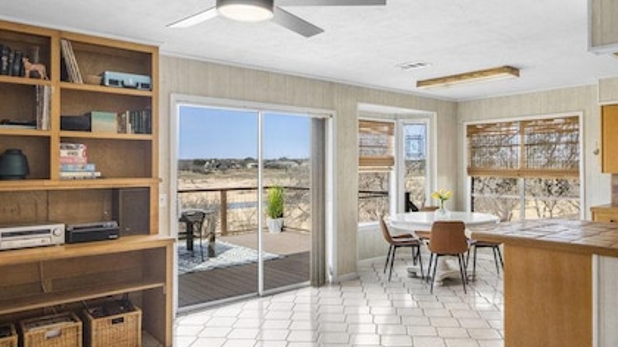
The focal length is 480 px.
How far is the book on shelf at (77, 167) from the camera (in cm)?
372.9
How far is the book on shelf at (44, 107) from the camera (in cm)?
351.6
